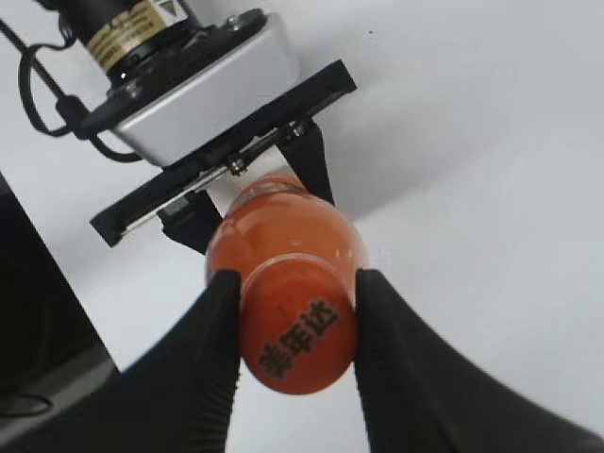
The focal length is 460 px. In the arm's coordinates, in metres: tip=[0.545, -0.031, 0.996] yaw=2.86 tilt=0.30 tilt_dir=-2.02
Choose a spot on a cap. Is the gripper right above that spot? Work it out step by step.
Cap: pixel (298, 335)
Going straight down, the gripper lands at: (299, 306)
Gap right in the image ≈ -0.001 m
Gap up in the image ≈ -0.002 m
Image right, in the arm's axes = (cos(yaw), sin(yaw)) = (cos(2.86), sin(2.86)) = (-0.961, 0.278)
Image up, in the arm's axes = (-sin(yaw), cos(yaw)) = (-0.278, -0.961)
Move = gap right · image right + gap up · image up = -0.001 · (-0.961, 0.278) + (-0.002) · (-0.278, -0.961) = (0.002, 0.002) m
Goal = tip + move = (0.545, -0.031) + (0.002, 0.002) = (0.547, -0.029) m
Length of the move = √(0.002² + 0.002²) = 0.003 m
Lined up (within 0.02 m)? 0.003 < 0.02, so yes
